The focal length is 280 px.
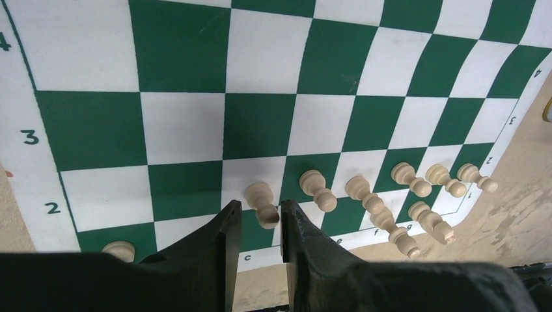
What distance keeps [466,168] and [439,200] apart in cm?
3.6

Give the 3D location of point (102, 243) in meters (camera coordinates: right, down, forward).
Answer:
(-0.097, 0.046, 0.151)

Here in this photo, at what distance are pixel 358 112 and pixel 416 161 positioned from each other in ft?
0.245

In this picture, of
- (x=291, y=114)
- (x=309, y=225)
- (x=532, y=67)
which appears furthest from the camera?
(x=532, y=67)

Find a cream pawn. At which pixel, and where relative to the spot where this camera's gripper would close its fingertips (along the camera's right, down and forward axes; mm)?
[262, 203], offset (-2, 0, 11)

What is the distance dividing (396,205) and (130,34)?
211mm

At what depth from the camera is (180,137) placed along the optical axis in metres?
0.136

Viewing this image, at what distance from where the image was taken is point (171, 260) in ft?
0.228

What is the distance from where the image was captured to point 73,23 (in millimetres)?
101

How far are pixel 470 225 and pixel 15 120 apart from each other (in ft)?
1.197

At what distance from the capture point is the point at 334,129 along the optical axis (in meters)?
0.166

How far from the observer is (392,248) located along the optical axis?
0.260 m

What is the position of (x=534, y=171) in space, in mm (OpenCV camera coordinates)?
(257, 13, 279)

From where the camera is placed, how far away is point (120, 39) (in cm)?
10.8

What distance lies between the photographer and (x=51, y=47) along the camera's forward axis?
102 millimetres

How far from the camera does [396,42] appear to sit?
0.150 metres

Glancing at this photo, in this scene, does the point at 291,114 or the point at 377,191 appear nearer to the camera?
the point at 291,114

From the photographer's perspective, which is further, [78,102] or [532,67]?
[532,67]
